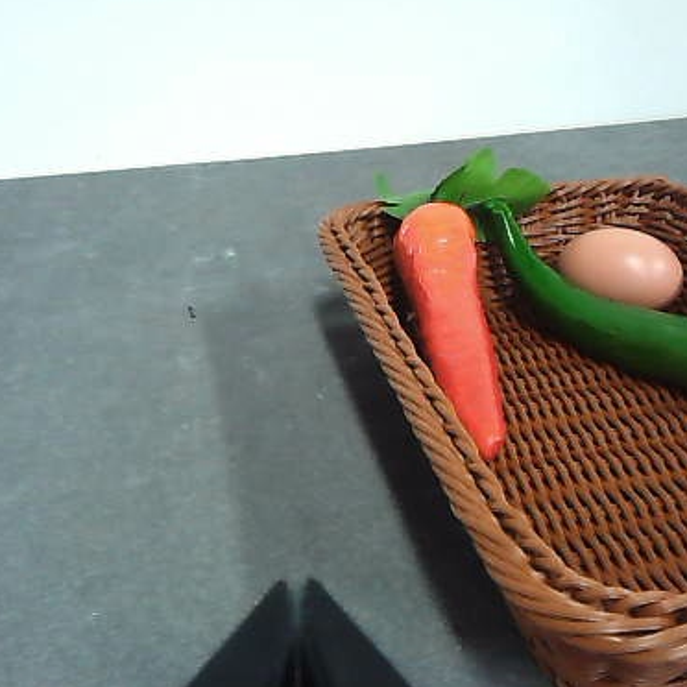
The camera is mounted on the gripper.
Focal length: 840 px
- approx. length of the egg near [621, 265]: 5.7 cm
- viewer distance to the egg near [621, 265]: 40.4 cm
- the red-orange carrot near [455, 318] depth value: 36.2 cm
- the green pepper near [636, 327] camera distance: 37.1 cm
